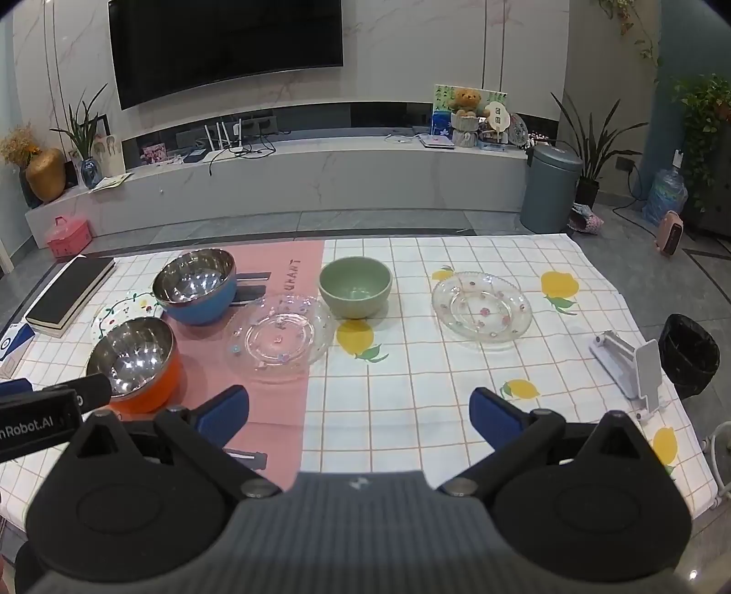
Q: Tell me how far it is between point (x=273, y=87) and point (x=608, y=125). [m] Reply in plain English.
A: About 1.86m apart.
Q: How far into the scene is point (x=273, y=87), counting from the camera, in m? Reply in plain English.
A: 1.45m from the camera.
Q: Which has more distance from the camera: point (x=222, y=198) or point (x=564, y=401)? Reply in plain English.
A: Point (x=222, y=198) is further away.
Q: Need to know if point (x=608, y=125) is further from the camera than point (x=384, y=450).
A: Yep.
